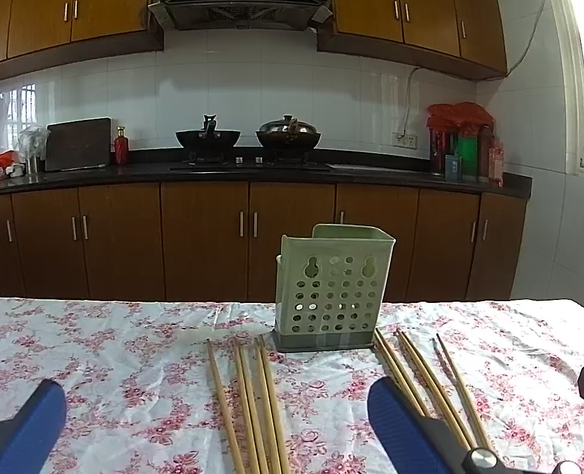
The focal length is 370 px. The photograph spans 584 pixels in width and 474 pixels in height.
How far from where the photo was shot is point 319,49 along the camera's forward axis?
1.960m

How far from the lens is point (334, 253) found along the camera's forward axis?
40.2 centimetres

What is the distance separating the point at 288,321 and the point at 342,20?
5.629 feet

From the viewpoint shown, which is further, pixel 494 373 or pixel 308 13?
pixel 308 13

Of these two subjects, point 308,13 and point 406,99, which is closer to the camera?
point 308,13

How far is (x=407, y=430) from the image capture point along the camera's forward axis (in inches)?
3.56

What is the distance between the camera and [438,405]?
0.334 m

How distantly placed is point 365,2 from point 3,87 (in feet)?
7.355

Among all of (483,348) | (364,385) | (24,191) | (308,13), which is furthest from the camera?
(308,13)

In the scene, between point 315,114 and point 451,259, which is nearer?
point 451,259

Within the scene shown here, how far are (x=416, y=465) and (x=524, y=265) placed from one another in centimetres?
216.5

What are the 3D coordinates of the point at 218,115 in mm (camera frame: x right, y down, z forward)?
(-393, -700, 1977)

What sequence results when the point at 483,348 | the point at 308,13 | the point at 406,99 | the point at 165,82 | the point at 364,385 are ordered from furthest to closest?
the point at 406,99
the point at 165,82
the point at 308,13
the point at 483,348
the point at 364,385

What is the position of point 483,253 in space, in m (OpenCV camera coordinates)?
(1.050, 0.058, 1.786)

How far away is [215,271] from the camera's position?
1592 mm

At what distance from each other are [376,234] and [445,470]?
395mm

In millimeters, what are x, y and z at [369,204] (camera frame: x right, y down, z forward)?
(353, -153, 1632)

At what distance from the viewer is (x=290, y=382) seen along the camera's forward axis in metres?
0.365

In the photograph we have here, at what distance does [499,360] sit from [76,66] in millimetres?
2387

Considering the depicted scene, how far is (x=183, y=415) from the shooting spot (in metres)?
0.296

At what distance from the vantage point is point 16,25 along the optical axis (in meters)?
1.306

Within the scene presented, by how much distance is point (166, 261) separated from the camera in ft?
5.059

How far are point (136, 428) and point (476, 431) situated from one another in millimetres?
329
